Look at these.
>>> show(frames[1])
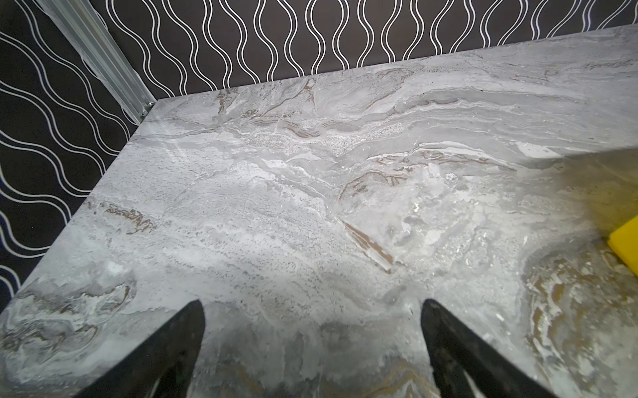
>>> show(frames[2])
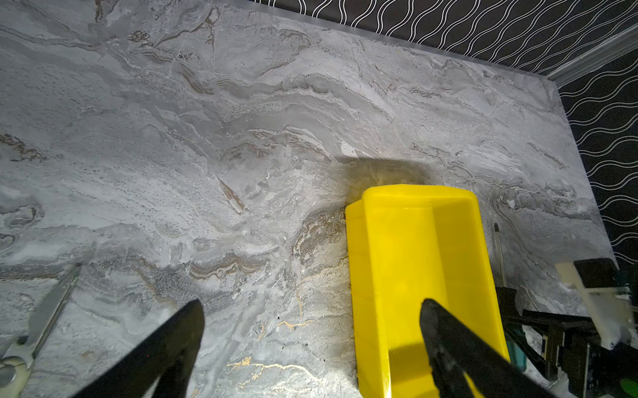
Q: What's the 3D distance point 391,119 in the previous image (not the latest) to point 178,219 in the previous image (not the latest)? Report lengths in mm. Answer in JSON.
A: {"estimate_mm": 250}
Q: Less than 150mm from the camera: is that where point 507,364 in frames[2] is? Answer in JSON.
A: {"estimate": true}
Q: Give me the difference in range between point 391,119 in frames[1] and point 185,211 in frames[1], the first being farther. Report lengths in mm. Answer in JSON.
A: {"estimate_mm": 51}
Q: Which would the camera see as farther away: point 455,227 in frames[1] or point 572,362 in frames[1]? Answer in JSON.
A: {"estimate": "point 455,227 in frames[1]"}
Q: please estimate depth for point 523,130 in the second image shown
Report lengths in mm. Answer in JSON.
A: {"estimate_mm": 510}
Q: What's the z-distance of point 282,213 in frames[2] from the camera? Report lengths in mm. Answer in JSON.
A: {"estimate_mm": 300}
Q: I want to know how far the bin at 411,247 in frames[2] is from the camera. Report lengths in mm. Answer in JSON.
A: {"estimate_mm": 344}
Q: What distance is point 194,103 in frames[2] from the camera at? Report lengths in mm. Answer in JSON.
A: {"estimate_mm": 298}
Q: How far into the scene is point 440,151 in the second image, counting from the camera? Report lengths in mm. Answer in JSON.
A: {"estimate_mm": 414}
